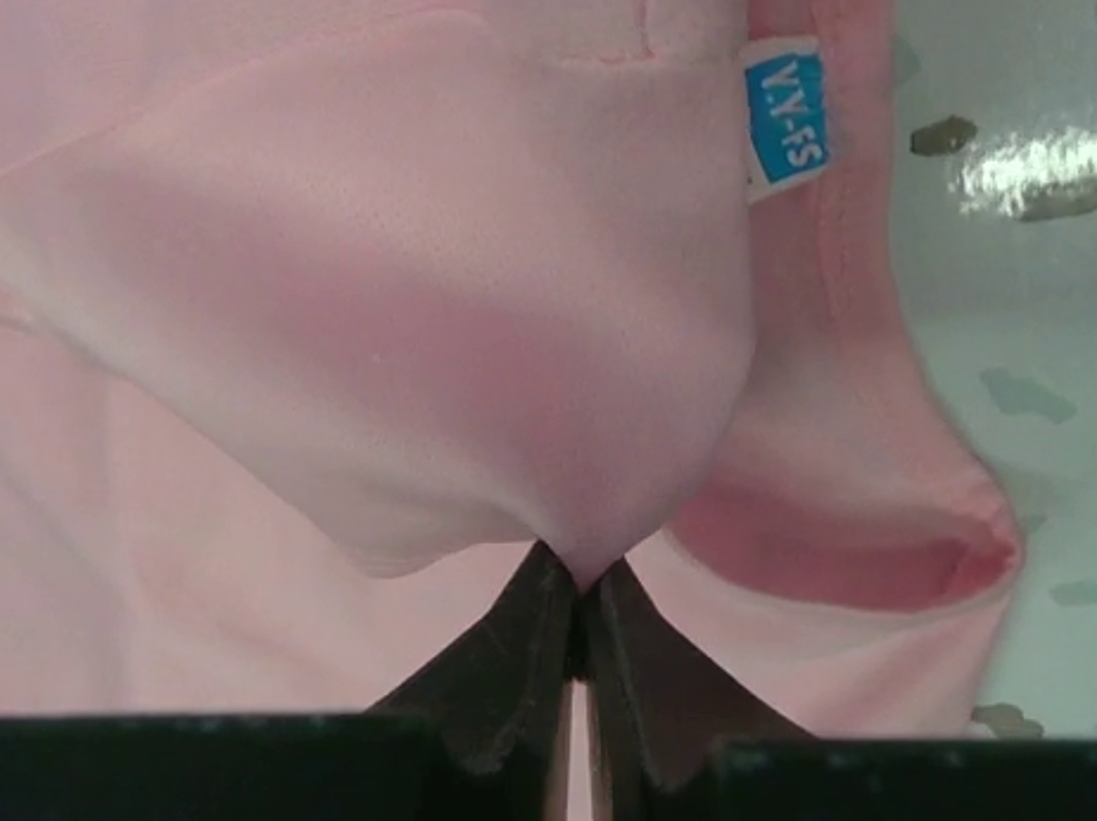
With col = int(2 * x / width), which index would the small blue tag at (x=787, y=74) get, column 0 or column 1? Answer: column 1
Is the small blue tag at (x=787, y=74) lost if only the right half of the frame is kept? Answer: no
